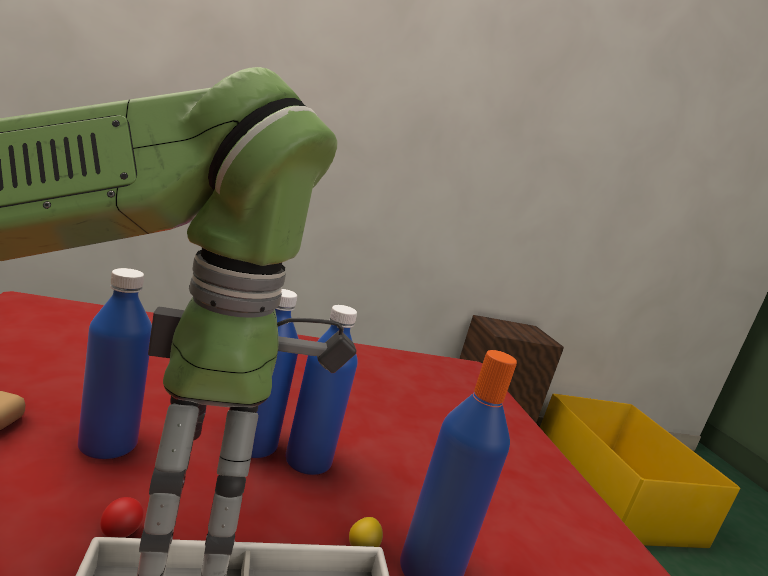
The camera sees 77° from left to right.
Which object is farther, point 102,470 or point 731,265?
point 731,265

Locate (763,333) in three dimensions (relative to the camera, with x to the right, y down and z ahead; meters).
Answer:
(2.043, 0.245, 2.594)

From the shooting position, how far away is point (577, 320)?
2280mm

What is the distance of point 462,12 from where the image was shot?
176.8 centimetres

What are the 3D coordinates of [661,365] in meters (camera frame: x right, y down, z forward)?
(1.422, 0.397, 2.468)

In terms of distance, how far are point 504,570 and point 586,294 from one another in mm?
1996

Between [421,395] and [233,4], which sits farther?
[233,4]

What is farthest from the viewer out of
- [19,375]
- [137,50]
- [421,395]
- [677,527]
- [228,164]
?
[677,527]

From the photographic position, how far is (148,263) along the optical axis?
71.21 inches

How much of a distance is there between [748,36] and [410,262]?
1709 millimetres

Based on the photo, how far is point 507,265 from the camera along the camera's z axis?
211.7cm

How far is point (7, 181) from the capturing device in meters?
0.257

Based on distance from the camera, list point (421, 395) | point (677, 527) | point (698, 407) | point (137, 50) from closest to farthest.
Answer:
point (421, 395) → point (137, 50) → point (677, 527) → point (698, 407)

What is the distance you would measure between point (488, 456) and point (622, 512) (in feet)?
5.589

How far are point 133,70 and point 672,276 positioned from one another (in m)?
2.429

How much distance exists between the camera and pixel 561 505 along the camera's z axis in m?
0.567

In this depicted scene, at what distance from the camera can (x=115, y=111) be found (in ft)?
0.891

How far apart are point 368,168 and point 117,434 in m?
1.551

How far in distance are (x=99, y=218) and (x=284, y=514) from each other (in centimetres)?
31.2

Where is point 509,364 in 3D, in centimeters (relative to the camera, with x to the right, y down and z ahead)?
(9.4, 5.8, 36.2)

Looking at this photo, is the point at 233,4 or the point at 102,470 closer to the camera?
the point at 102,470

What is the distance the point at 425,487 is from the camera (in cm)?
39.7

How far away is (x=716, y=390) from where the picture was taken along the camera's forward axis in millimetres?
2600
